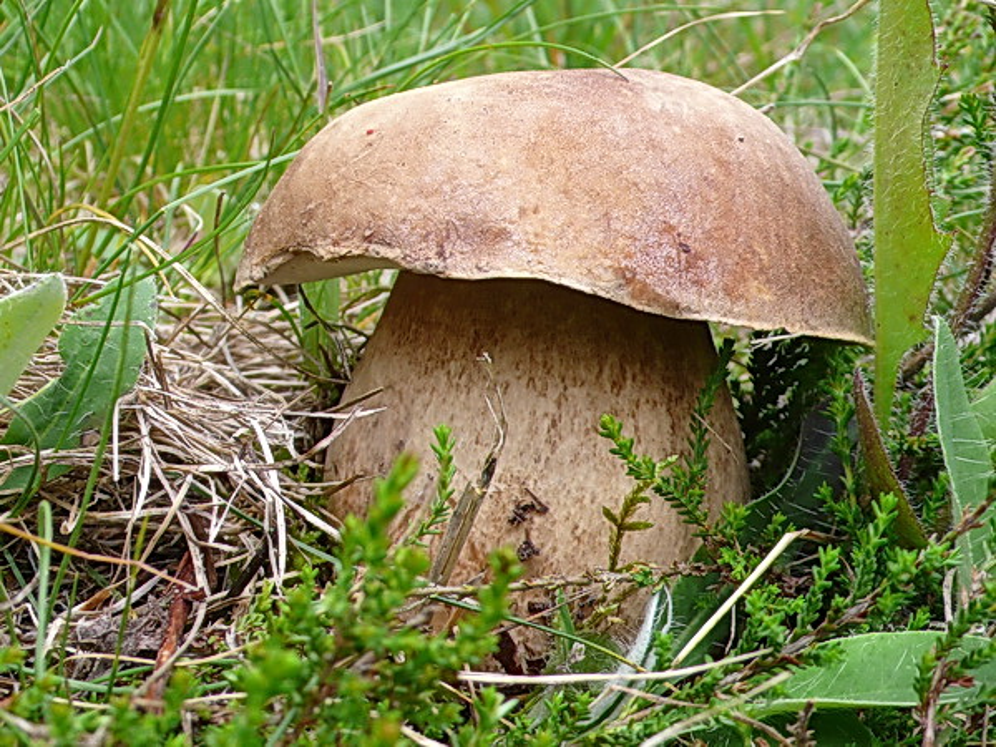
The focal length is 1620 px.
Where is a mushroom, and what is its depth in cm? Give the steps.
Position in the image: (556, 284)
Edges: (243, 284), (855, 264)
Apparent span = √((855 − 243)² + (284 − 264)²) = 612 px
Actual span ≈ 12.0 cm
Distance = focal length × actual span ÷ apparent span = 1620 × 12.0 ÷ 612 = 31.8 cm
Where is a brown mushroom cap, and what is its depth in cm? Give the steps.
Position in the image: (571, 200)
Edges: (288, 170), (845, 229)
Apparent span = √((845 − 288)² + (229 − 170)²) = 560 px
Actual span ≈ 10.6 cm
Distance = focal length × actual span ÷ apparent span = 1620 × 10.6 ÷ 560 = 30.7 cm
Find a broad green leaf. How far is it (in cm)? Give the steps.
Position in the image: (960, 450)
Edges: (943, 321), (970, 583)
Apparent span = √((970 − 943)² + (583 − 321)²) = 263 px
Actual span ≈ 4.9 cm
Distance = focal length × actual span ÷ apparent span = 1620 × 4.9 ÷ 263 = 30.2 cm
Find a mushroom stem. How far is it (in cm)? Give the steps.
Position in the image: (541, 415)
Edges: (356, 375), (744, 462)
Apparent span = √((744 − 356)² + (462 − 375)²) = 398 px
Actual span ≈ 8.3 cm
Distance = focal length × actual span ÷ apparent span = 1620 × 8.3 ÷ 398 = 33.8 cm
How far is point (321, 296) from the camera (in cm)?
39.4
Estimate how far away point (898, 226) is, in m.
0.324
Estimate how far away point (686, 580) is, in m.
0.311
